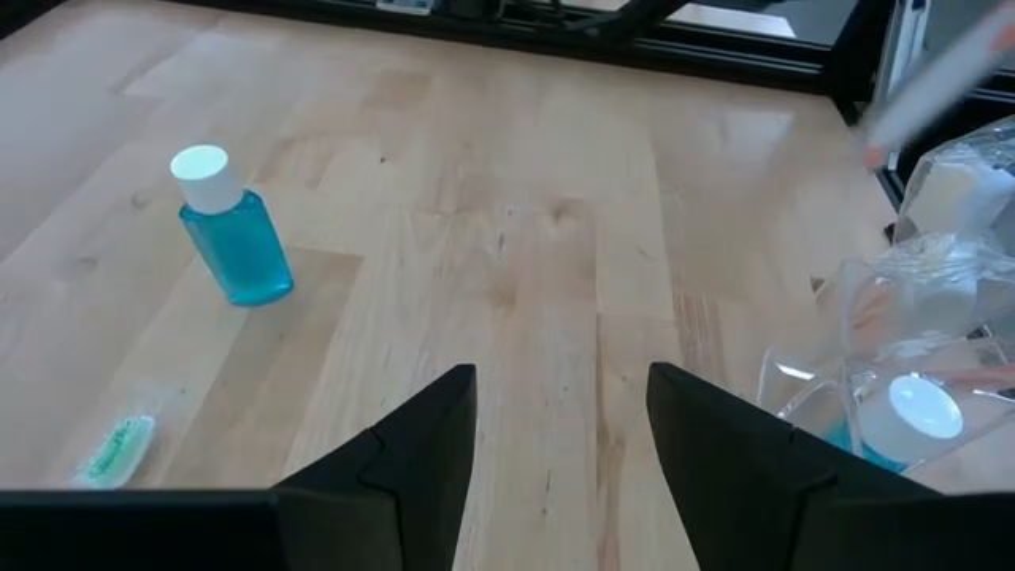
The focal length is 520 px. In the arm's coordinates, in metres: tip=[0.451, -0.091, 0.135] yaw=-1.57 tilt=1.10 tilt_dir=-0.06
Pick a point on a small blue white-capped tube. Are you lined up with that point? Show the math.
Small blue white-capped tube: pixel (909, 416)
Going straight down, the gripper lands at: (495, 562)
Error right in the picture ≈ 0.122 m
Error up in the picture ≈ 0.021 m
Picture right, in the arm's axes = (cos(yaw), sin(yaw)) = (cos(-1.57), sin(-1.57)) = (0.001, -1.000)
Picture up, in the arm's axes = (-sin(yaw), cos(yaw)) = (1.000, 0.001)
Move = error right × picture right + error up × picture up = 0.122 × (0.001, -1.000) + 0.021 × (1.000, 0.001) = (0.021, -0.122) m
Goal = tip + move = (0.451, -0.091) + (0.021, -0.122) = (0.472, -0.213) m
Distance to move = √(0.021² + (-0.122)²) = 0.124 m
Lined up (within 0.02 m)? 0.124 ≥ 0.02, so no
